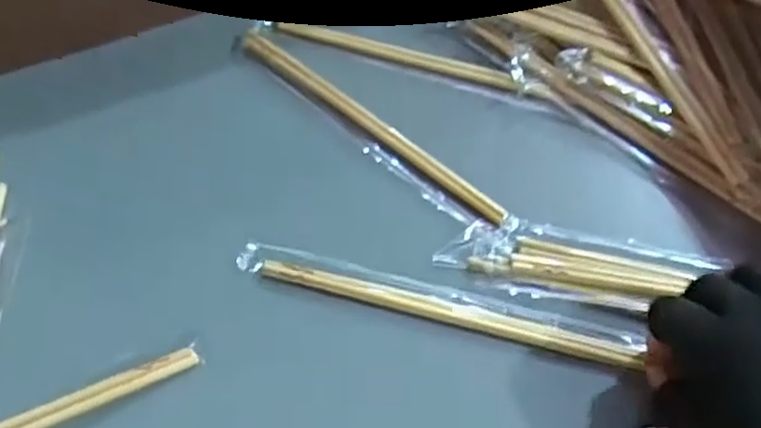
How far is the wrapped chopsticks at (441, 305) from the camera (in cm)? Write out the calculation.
Endpoints: (238, 253), (643, 355)
Real span ≈ 24.2 cm
Span in pixels = √((643 - 238)² + (355 - 253)²) = 418 px
Focal length ≈ 690 px
Depth = focal length · real span / span in pixels = 690 · 24.2 / 418 = 39.9 cm
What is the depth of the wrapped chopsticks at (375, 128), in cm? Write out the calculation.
Endpoints: (243, 35), (505, 219)
Real span ≈ 21.5 cm
Span in pixels = √((505 - 243)² + (219 - 35)²) = 320 px
Depth = focal length · real span / span in pixels = 690 · 21.5 / 320 = 46.4 cm
